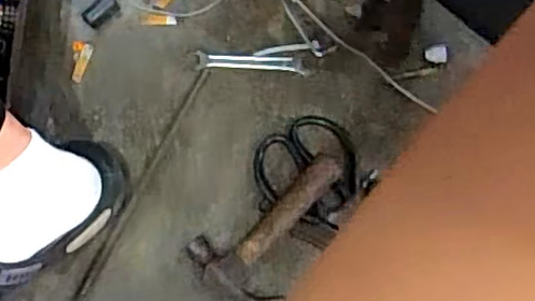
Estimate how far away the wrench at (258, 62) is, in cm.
78.4
